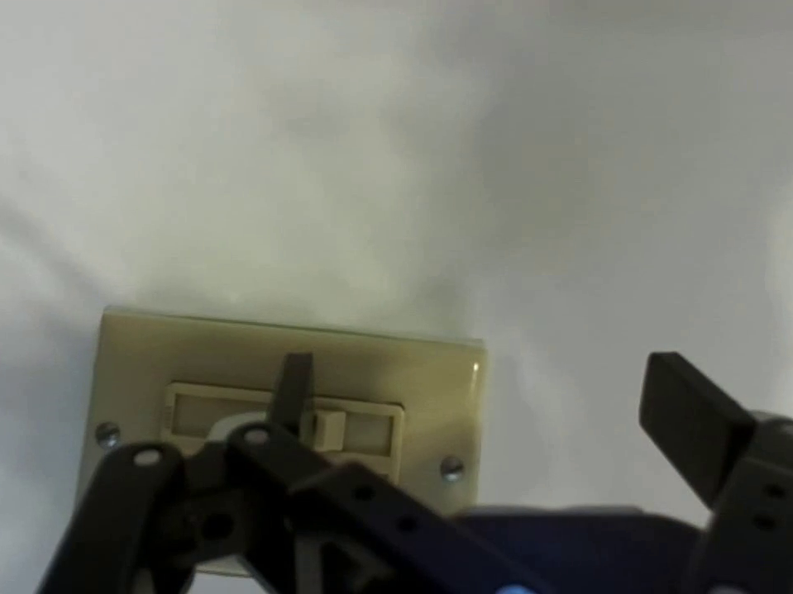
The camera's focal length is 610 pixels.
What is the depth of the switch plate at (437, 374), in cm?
17.7
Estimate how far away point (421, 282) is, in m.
0.213
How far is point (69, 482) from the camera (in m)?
0.209
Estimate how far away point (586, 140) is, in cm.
21.6
